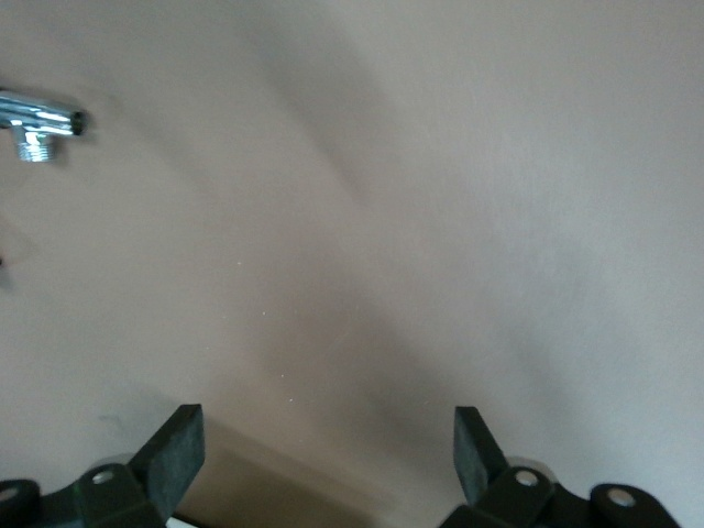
Point [449, 111] sits 9.5 inches from the camera.
In the real scene, point [664, 216] and point [407, 286] are separated by 6.4 inches, point to point.
Seen from the camera, point [604, 473] lies at a depth of 14.0 inches.
The range from the camera to point [407, 286] is 11.5 inches.
Point [616, 278] has a depth from the camera of 10.9 inches.
Straight-line distance, point [604, 473] to point [449, 111]: 12.8 inches.
